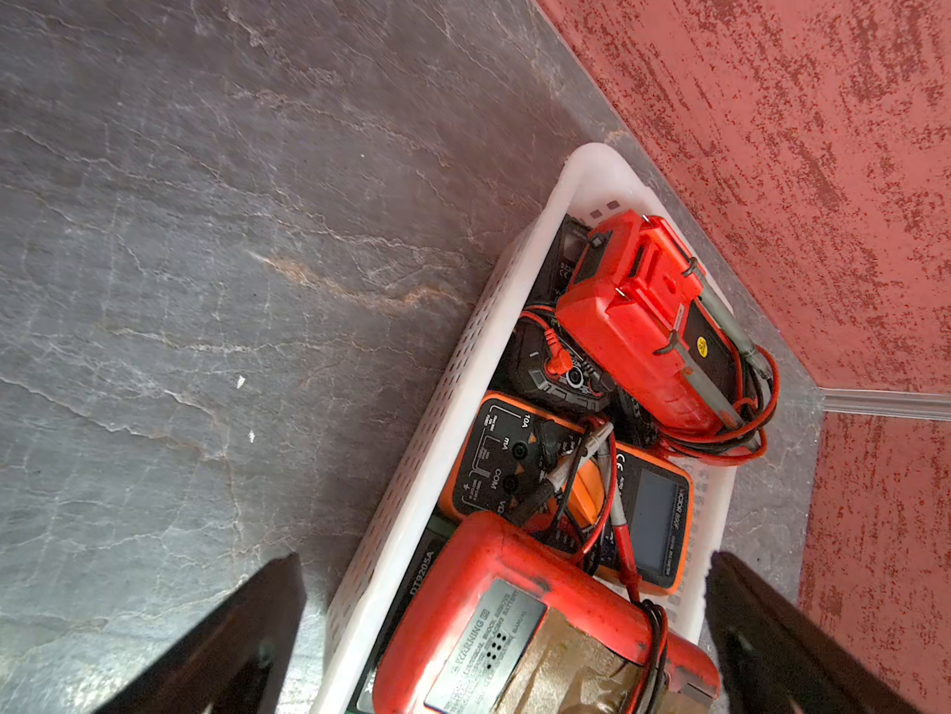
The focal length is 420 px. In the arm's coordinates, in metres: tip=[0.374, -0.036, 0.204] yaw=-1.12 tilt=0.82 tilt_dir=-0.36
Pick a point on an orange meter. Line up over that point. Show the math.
Orange meter: at (515, 443)
Going straight down, the gripper lands at: (302, 446)
Error right in the image ≈ 0.102 m
Error up in the image ≈ 0.001 m
Image right, in the arm's axes = (cos(yaw), sin(yaw)) = (cos(-1.12), sin(-1.12)) = (0.436, -0.900)
Image up, in the arm's axes = (-sin(yaw), cos(yaw)) = (0.900, 0.436)
Move = error right × image right + error up × image up = 0.102 × (0.436, -0.900) + 0.001 × (0.900, 0.436) = (0.045, -0.091) m
Target = tip + move = (0.374, -0.036) + (0.045, -0.091) = (0.419, -0.127) m
Distance to move = √(0.045² + (-0.091)²) = 0.102 m
Lined up to begin with (within 0.02 m)? 0.102 ≥ 0.02, so no
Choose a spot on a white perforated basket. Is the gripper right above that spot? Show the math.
White perforated basket: at (598, 190)
Going straight down, the gripper lands at: (302, 446)
Error right in the image ≈ 0.156 m
Error up in the image ≈ 0.152 m
Image right, in the arm's axes = (cos(yaw), sin(yaw)) = (cos(-1.12), sin(-1.12)) = (0.436, -0.900)
Image up, in the arm's axes = (-sin(yaw), cos(yaw)) = (0.900, 0.436)
Move = error right × image right + error up × image up = 0.156 × (0.436, -0.900) + 0.152 × (0.900, 0.436) = (0.205, -0.074) m
Target = tip + move = (0.374, -0.036) + (0.205, -0.074) = (0.579, -0.110) m
Distance to move = √(0.205² + (-0.074)²) = 0.218 m
Lined up (within 0.02 m)? 0.218 ≥ 0.02, so no
